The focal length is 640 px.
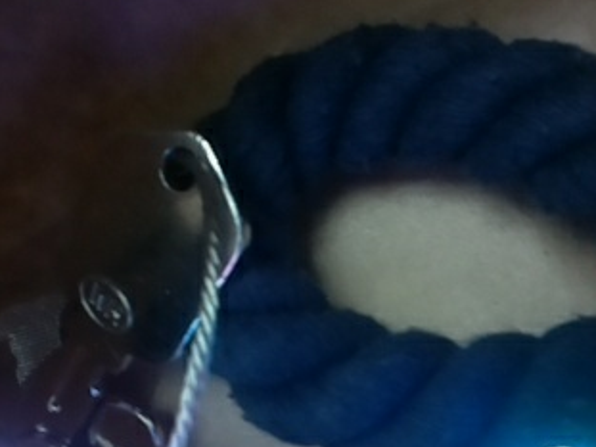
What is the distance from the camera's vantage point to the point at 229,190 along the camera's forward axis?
72mm

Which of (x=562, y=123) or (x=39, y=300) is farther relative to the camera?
(x=39, y=300)

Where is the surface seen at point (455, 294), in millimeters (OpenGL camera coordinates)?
(21, -9, -85)

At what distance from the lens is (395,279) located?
0.088 metres

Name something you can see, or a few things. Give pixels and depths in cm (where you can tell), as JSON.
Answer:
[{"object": "silver keys", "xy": [142, 353], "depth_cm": 7.9}, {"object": "blue rope", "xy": [524, 238]}]

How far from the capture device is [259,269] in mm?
75

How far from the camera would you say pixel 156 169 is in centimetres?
7.4

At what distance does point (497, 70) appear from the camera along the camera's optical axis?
0.243 ft

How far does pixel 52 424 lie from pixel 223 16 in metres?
0.061

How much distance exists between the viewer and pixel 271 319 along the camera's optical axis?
0.074 meters

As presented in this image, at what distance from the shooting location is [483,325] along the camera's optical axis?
0.272 ft

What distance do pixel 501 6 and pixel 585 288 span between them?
40mm

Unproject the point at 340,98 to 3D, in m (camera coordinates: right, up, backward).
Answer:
(0.005, 0.015, -0.079)

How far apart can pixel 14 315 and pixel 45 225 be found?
0.016 metres

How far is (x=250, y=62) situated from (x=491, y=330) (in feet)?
0.162

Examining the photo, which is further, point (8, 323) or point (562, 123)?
point (8, 323)

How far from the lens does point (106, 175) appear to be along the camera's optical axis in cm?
7.7
